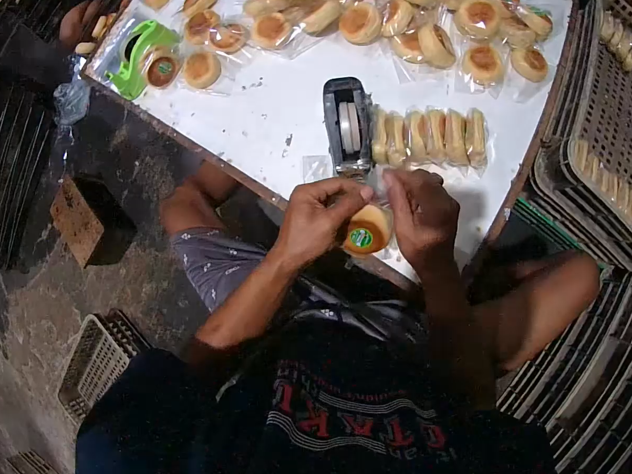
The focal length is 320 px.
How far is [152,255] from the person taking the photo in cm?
94.4

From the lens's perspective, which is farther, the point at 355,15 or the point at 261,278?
the point at 355,15

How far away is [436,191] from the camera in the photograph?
1.085 feet

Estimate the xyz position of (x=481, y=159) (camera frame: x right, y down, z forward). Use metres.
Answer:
(0.277, -0.127, 0.479)

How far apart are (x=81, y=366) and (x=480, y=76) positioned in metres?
1.464

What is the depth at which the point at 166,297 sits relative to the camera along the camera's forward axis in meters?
0.925

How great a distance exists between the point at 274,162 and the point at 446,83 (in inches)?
14.87

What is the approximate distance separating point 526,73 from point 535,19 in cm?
12.9

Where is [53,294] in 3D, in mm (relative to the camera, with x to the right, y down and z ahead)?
(-1041, 247, 957)

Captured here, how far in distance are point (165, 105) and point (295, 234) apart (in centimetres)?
53.4

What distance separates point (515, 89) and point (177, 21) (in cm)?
80.0

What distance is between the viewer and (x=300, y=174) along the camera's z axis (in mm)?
595

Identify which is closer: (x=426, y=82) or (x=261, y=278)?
(x=261, y=278)

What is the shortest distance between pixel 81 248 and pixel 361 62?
2.966 ft

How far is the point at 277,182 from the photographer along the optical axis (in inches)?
23.69

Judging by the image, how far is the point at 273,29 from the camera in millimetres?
556

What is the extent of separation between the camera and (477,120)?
464 mm

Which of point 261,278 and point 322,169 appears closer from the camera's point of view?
point 261,278

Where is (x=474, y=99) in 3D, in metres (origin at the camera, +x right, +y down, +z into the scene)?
(0.313, -0.266, 0.537)

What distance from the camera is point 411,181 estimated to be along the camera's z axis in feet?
1.090

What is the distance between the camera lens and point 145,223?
3.136 ft
